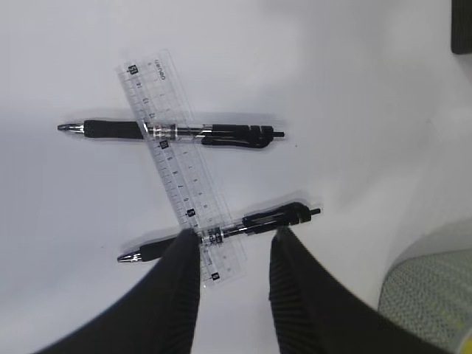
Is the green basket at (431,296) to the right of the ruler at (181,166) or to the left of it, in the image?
right
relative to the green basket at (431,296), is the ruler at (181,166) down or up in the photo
up
